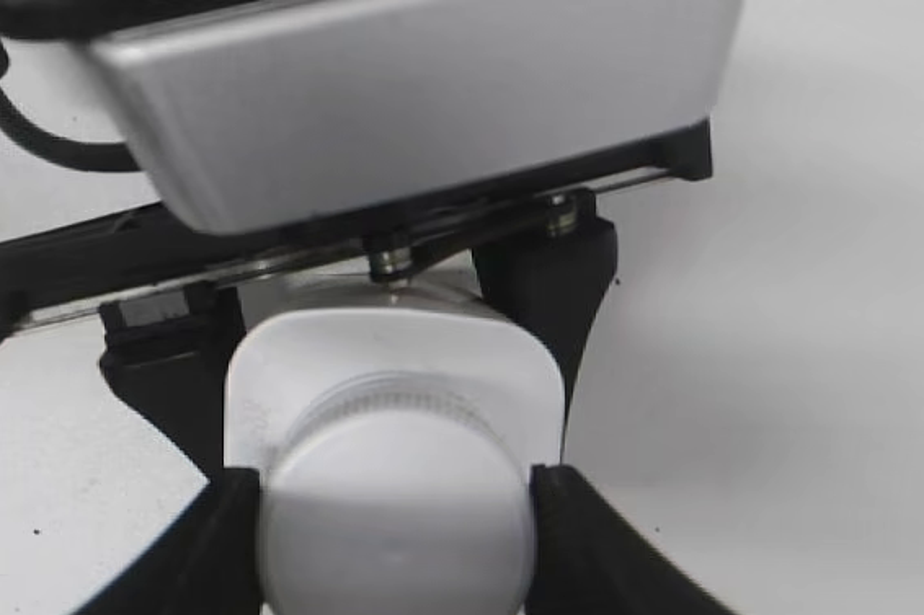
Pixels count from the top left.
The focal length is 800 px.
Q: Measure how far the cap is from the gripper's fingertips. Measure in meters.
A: 0.017m
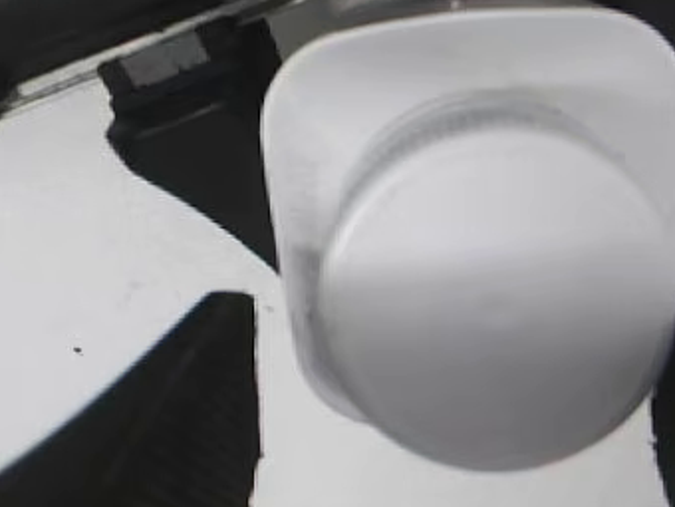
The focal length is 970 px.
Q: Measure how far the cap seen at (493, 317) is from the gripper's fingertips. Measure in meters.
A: 0.022m
